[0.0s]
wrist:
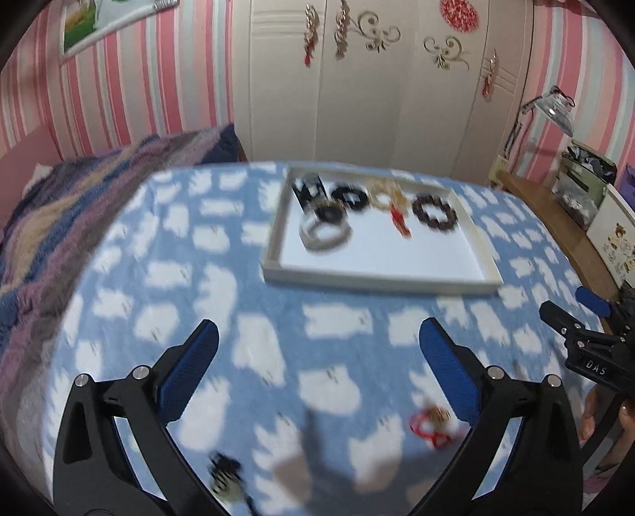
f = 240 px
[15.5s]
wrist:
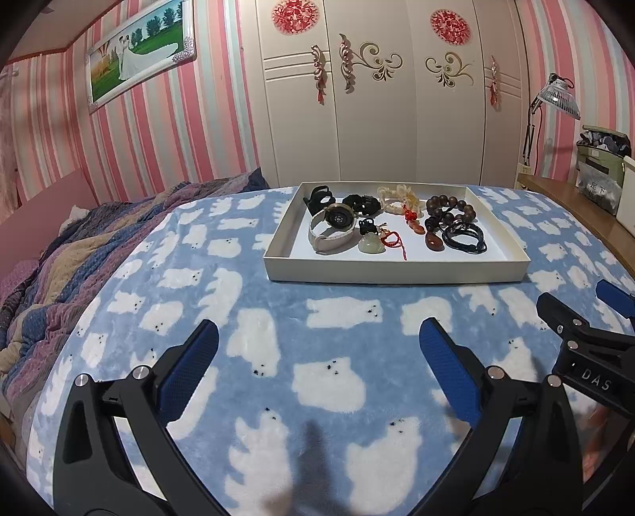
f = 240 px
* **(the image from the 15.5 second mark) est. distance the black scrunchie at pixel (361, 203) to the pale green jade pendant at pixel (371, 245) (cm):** 11.1
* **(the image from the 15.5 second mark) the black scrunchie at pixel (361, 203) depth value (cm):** 39.6
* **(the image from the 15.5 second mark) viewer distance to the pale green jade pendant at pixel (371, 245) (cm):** 31.1
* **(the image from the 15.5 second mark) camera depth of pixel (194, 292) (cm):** 27.3
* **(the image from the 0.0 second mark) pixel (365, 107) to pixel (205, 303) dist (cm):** 109.7
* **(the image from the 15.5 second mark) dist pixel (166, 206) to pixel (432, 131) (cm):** 146.3
